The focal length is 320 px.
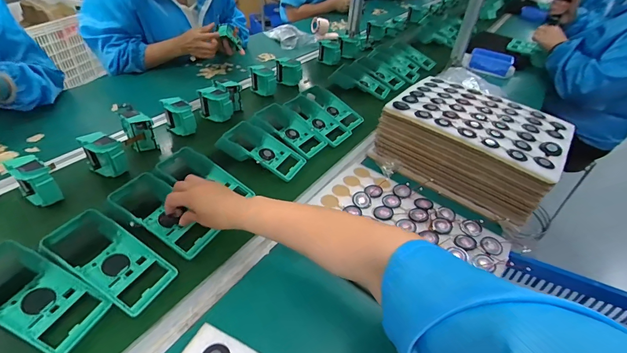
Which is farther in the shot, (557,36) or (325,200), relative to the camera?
(557,36)

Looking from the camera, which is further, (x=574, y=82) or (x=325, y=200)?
(x=574, y=82)

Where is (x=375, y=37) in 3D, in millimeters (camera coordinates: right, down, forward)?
(274, -610, 1415)

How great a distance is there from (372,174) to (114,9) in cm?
87.5

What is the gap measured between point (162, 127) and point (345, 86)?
544mm

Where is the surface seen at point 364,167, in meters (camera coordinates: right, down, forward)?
(0.110, -0.019, 0.694)

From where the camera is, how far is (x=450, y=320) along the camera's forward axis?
10.99 inches

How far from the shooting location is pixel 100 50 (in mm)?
960

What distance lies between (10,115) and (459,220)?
104.4 cm

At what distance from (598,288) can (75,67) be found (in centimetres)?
280.2

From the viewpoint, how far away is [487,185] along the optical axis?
1.998 feet

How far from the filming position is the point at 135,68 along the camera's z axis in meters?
0.980

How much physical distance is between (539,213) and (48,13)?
295.4 centimetres

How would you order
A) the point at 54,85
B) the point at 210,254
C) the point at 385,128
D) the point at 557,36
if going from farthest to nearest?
the point at 557,36, the point at 54,85, the point at 385,128, the point at 210,254

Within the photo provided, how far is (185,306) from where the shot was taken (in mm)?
441

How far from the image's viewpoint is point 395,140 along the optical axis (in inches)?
26.87

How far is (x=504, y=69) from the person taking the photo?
1.154 m

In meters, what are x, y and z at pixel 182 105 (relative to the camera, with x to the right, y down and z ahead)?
(-0.295, -0.159, 0.722)

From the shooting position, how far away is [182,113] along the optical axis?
726mm

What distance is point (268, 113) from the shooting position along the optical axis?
789 millimetres

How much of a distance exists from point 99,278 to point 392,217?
1.523 ft

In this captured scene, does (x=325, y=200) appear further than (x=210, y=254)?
Yes

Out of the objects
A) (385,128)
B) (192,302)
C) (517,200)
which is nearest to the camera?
(192,302)
